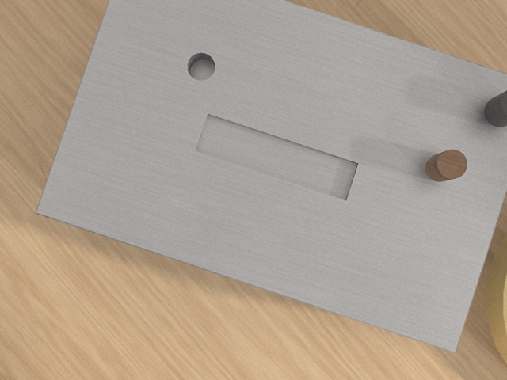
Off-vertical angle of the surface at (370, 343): 90°
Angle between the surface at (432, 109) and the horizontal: 0°
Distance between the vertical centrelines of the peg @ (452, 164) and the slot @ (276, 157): 0.06 metres
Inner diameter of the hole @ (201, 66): 0.01 metres
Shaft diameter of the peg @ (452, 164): 0.01 metres
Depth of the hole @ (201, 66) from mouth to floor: 0.01 metres
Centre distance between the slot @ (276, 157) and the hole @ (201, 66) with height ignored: 0.04 metres
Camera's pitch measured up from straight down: 3°
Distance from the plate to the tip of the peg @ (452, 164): 0.02 metres
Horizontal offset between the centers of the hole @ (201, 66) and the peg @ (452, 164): 0.09 metres
